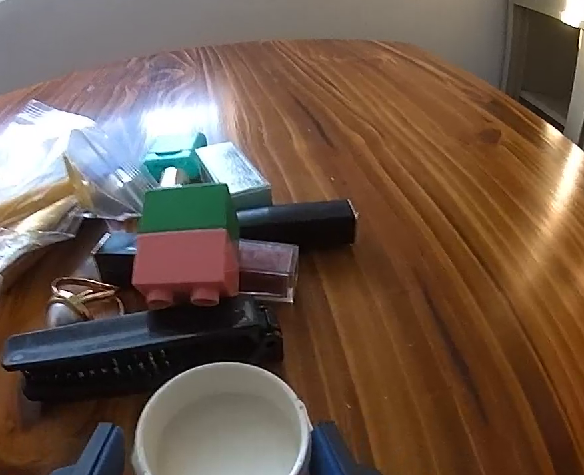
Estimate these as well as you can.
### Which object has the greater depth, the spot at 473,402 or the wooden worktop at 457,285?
The wooden worktop at 457,285.

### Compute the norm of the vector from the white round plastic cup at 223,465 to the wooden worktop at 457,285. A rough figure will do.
137 millimeters.

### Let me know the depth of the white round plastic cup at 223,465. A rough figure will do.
102 millimeters.

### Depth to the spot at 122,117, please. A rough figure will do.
378 millimeters.

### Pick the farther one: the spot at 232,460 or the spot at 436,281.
The spot at 436,281.

